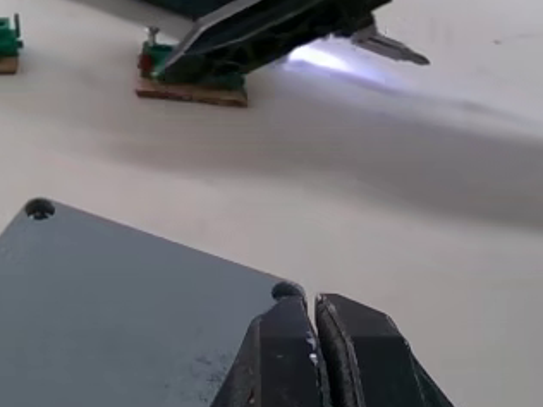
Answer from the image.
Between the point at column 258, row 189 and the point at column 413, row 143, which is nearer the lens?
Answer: the point at column 258, row 189
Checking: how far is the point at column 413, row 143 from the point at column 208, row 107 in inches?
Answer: 3.7 inches
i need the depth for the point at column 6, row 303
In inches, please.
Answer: 5.8 inches
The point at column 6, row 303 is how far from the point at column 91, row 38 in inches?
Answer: 8.0 inches
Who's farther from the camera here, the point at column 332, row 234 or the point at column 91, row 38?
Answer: the point at column 91, row 38
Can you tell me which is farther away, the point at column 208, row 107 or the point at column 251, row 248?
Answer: the point at column 208, row 107
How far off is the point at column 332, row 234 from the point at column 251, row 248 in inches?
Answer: 1.3 inches
